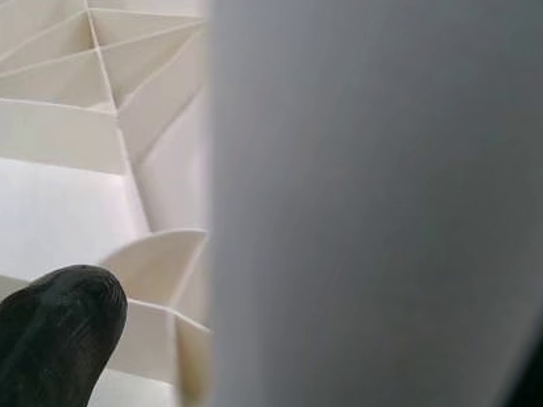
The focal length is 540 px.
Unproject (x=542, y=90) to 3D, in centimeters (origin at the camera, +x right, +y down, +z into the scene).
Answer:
(2.1, -0.9, 4.4)

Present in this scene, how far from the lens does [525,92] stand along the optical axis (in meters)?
0.04

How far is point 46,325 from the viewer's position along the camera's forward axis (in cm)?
6.9

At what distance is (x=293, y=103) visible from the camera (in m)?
0.05

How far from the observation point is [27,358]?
62 mm

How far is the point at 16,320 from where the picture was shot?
68 millimetres

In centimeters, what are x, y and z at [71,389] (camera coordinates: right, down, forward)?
(-2.7, 2.6, 7.0)

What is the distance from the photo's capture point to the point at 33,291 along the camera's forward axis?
0.08 meters

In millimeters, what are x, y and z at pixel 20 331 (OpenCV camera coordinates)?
(-33, 17, 66)

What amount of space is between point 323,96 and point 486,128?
0.01 m

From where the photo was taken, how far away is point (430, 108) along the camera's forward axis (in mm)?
45

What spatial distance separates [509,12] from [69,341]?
0.06 metres

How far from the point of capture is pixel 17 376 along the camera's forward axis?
5.9 cm

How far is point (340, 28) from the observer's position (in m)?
0.04
